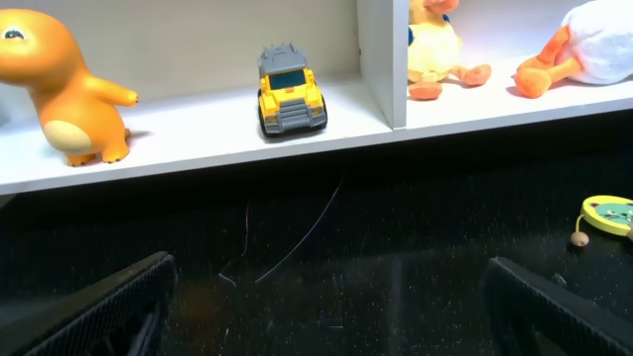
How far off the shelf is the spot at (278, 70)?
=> ~0.064 metres
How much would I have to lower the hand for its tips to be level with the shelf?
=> ~0.062 metres
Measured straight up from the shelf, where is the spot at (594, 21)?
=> ~0.060 metres
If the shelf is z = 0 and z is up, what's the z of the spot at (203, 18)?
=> ~0.092 metres
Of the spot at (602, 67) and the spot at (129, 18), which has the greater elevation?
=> the spot at (129, 18)
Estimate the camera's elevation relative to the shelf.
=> ~0.147 metres
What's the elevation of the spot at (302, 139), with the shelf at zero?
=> ~0.000 metres
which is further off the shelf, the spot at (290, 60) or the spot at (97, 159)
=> the spot at (290, 60)
